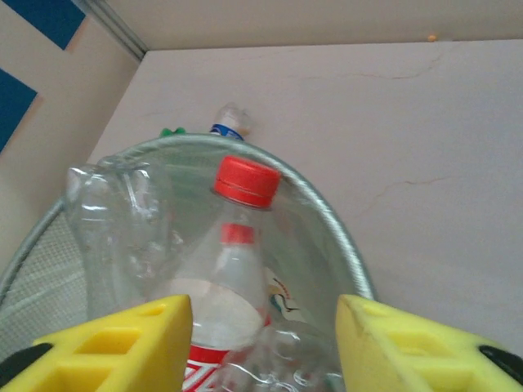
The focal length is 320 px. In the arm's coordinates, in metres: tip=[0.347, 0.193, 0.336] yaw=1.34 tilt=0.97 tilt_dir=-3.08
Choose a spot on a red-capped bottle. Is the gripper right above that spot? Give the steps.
Red-capped bottle: at (246, 182)
Where the gripper would land: (373, 337)
Offset right in the picture ≈ -0.018 m
Offset up in the picture ≈ 0.057 m
Picture right, in the arm's axes = (cos(yaw), sin(yaw)) = (cos(1.34), sin(1.34)) = (0.229, 0.973)
Picture up, in the arm's axes = (-sin(yaw), cos(yaw)) = (-0.973, 0.229)
Move = offset right × picture right + offset up × picture up = -0.018 × (0.229, 0.973) + 0.057 × (-0.973, 0.229) = (-0.060, -0.004) m
Target = tip + move = (0.347, 0.193) + (-0.060, -0.004) = (0.287, 0.189) m
Length of the move = √((-0.060)² + (-0.004)²) = 0.060 m
Lined up (within 0.02 m)? 0.060 ≥ 0.02, so no
